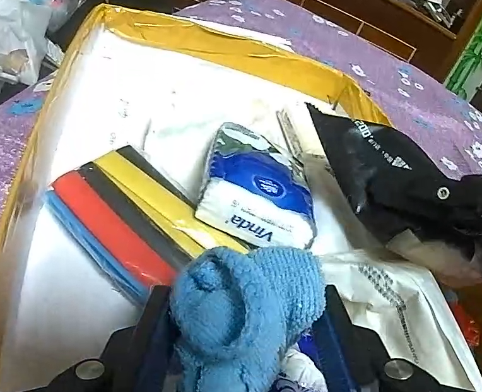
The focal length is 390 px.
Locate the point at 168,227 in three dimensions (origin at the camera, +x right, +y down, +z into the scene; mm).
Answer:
(-30, 13, 159)

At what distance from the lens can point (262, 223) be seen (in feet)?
0.535

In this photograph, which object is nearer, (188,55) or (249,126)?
(249,126)

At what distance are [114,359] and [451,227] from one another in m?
0.139

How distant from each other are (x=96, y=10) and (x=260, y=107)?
13.1cm

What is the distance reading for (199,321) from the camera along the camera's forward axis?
95mm

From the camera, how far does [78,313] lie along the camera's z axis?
0.440ft

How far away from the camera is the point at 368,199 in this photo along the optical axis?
17.3 centimetres

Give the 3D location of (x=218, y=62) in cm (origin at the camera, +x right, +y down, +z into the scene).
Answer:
(-1.7, -10.2, 28.8)

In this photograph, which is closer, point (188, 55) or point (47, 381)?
point (47, 381)

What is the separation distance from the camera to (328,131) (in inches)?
7.60

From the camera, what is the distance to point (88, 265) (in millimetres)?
150

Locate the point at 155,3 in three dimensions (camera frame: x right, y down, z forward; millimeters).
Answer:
(-261, -588, 1065)

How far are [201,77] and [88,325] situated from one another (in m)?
0.184

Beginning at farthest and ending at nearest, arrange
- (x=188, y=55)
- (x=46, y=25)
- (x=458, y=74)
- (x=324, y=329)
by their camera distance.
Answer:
1. (x=458, y=74)
2. (x=46, y=25)
3. (x=188, y=55)
4. (x=324, y=329)

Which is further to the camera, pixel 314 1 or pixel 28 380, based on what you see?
pixel 314 1

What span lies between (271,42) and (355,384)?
1.375 feet

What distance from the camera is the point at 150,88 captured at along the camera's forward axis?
0.772 ft

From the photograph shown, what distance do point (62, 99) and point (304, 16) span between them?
1.787 feet

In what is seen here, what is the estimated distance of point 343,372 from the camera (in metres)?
0.077

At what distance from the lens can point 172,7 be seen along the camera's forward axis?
1.094 metres

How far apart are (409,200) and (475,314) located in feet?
0.293

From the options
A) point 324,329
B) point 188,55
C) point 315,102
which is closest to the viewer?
point 324,329
